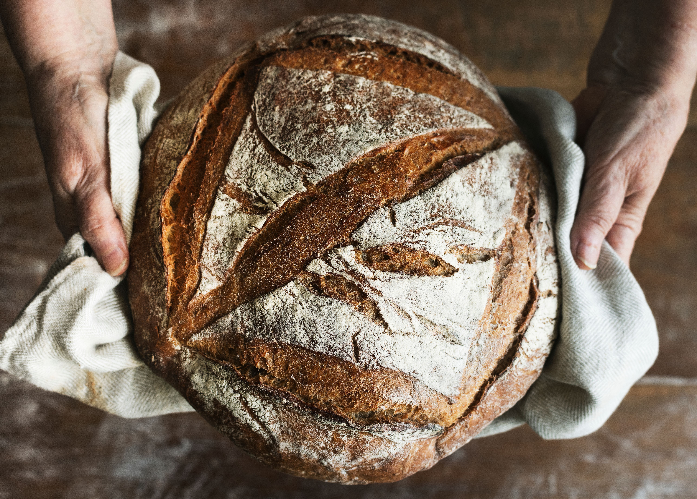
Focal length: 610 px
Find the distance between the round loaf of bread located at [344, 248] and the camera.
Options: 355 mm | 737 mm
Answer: 355 mm
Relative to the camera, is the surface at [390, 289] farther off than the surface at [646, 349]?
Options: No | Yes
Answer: No
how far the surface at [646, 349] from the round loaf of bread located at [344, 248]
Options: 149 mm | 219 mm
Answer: 219 mm
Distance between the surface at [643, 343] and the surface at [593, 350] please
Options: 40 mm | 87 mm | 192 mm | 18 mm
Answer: 40 mm
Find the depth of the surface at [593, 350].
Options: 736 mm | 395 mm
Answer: 395 mm
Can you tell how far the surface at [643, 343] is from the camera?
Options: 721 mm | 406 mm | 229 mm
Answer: 406 mm
